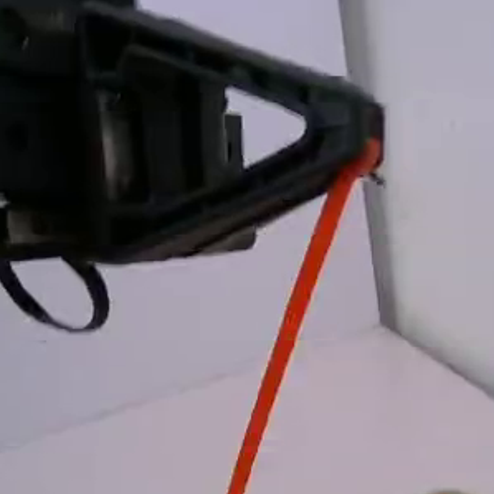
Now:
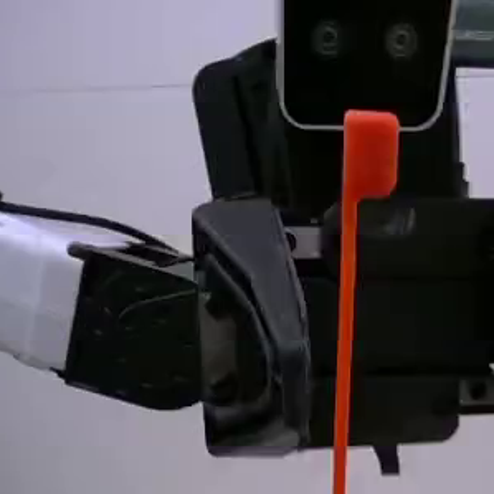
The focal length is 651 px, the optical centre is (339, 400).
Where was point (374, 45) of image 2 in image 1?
moved
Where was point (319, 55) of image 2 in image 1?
moved
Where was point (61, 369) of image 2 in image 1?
moved
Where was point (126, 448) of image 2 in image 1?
out of view
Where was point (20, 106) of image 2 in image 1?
out of view
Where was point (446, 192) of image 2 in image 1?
moved
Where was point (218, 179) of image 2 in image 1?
out of view
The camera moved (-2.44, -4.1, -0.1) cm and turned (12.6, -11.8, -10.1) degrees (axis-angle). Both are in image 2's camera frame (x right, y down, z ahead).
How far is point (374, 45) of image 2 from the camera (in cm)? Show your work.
Same point in image 1: it moved, so can't triangulate
Estimated depth ≈ 16.1 cm
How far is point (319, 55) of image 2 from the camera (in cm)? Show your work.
Same point in image 1: it moved, so can't triangulate
Estimated depth ≈ 16.1 cm
